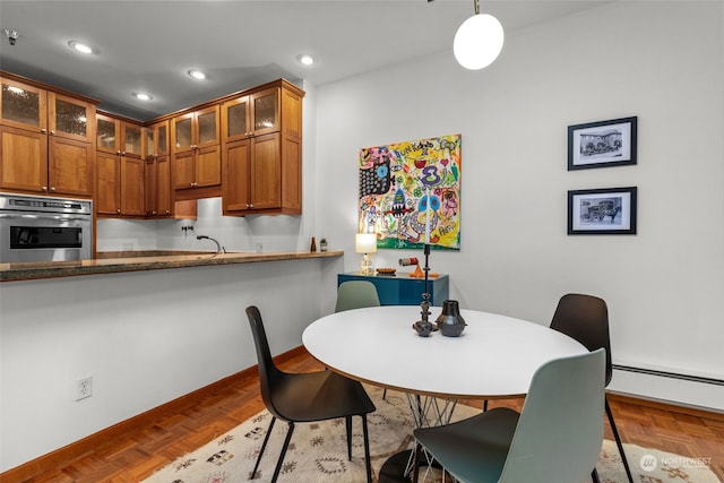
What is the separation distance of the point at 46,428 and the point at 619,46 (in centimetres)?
424

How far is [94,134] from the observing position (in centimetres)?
375

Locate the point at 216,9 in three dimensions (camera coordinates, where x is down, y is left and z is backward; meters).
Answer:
(-1.72, 1.08, -2.44)

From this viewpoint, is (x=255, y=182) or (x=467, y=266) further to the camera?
(x=255, y=182)

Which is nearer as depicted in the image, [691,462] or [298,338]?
[691,462]

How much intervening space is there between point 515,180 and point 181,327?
2.79m

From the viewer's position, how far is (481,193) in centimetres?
288

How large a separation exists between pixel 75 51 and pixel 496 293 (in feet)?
14.2

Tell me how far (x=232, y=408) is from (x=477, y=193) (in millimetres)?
2556

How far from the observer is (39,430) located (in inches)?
64.1

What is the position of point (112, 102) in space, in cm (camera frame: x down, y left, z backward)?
(-174, 313, -412)

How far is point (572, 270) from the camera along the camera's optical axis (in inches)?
100

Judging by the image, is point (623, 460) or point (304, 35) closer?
point (623, 460)

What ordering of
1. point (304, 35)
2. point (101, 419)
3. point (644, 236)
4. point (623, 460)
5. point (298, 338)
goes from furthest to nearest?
point (298, 338)
point (304, 35)
point (644, 236)
point (101, 419)
point (623, 460)

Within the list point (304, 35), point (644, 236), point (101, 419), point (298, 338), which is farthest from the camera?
point (298, 338)

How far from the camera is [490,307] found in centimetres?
284

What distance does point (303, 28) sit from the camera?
8.86ft

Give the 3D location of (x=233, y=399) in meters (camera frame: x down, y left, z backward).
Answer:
(1.15, 0.94, -2.39)

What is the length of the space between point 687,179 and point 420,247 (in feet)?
6.35

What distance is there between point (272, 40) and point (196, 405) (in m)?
2.97

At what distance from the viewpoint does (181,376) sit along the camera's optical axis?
7.46 feet

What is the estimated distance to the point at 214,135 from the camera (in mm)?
3799

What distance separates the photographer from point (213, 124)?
12.5ft
